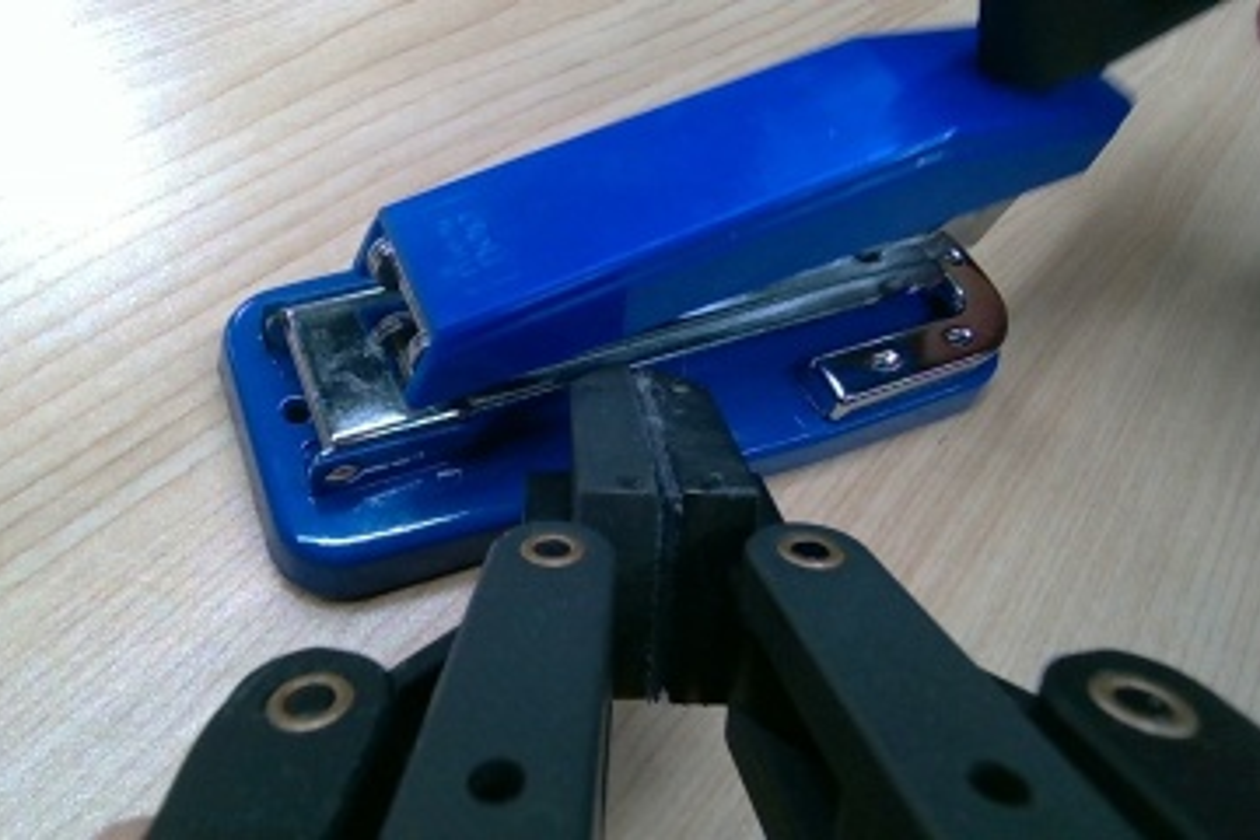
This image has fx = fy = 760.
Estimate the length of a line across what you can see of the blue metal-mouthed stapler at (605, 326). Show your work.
Physical span ≈ 12.9 cm
Edge pixels: (247, 450), (1095, 159)
Apparent span = sqrt((1095 - 247)^2 + (450 - 159)^2) = 897 px
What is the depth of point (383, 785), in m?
0.051
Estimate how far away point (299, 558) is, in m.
0.097
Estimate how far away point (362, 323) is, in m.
0.108
